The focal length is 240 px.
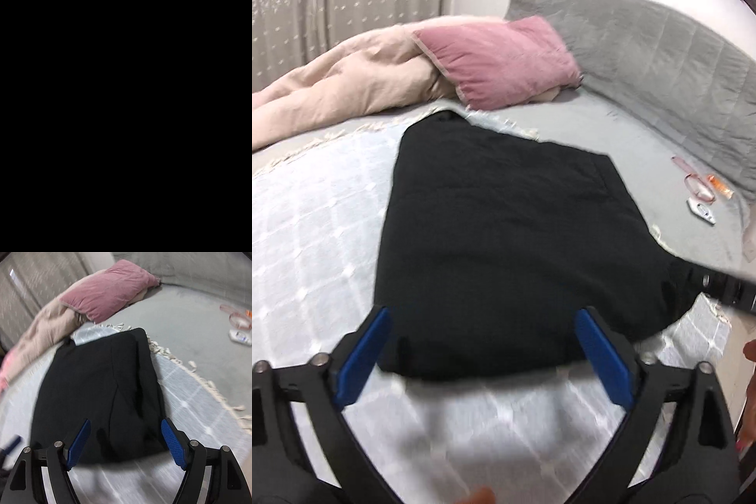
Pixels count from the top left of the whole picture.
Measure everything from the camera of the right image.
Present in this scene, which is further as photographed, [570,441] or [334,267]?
[334,267]

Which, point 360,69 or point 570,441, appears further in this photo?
point 360,69

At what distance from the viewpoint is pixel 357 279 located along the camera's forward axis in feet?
0.770

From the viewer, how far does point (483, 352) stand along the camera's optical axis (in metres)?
0.162

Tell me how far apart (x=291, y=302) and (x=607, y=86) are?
1303 mm

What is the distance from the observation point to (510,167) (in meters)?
0.283

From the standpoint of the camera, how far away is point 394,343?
0.512 feet

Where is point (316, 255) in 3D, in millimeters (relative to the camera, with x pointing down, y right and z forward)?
(5, -242, 239)

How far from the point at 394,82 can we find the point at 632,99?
3.122 feet

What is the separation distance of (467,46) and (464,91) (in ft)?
0.540

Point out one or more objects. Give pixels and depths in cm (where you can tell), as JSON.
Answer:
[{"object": "beige duvet", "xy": [337, 89], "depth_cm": 44.1}, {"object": "pink pillow", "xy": [500, 62], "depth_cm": 57.5}, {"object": "black garment", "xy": [504, 248]}, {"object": "grey quilted headboard cushion", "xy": [686, 78]}, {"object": "pale blue checked throw", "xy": [279, 252]}]

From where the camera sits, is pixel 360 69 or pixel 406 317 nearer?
pixel 406 317

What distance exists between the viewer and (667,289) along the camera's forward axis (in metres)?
0.196

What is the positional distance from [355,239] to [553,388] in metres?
0.291

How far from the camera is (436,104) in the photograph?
0.596 m

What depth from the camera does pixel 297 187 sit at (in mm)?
300

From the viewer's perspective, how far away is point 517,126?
574 millimetres

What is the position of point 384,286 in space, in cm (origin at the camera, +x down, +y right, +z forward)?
(2.9, -10.1, 18.2)
